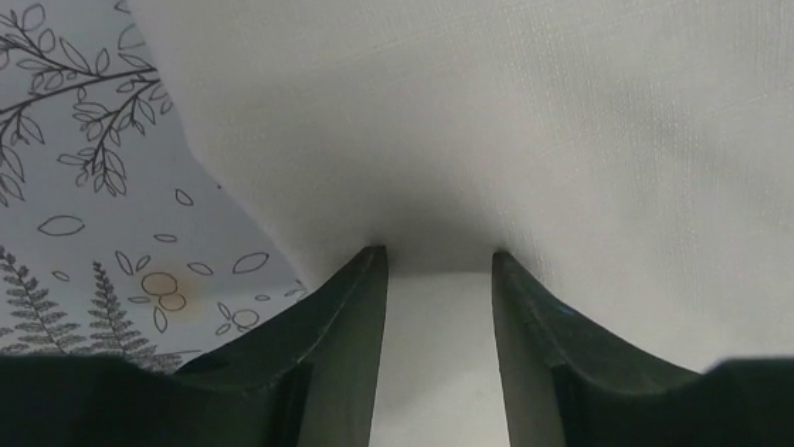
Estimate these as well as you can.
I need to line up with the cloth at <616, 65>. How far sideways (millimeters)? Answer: Probably 44 mm to the right.
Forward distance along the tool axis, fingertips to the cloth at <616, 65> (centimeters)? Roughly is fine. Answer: Approx. 3 cm.
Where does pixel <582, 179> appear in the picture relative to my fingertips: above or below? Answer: In the picture, pixel <582, 179> is above the fingertips.
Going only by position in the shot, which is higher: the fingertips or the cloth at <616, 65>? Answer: The cloth at <616, 65> is higher in the shot.
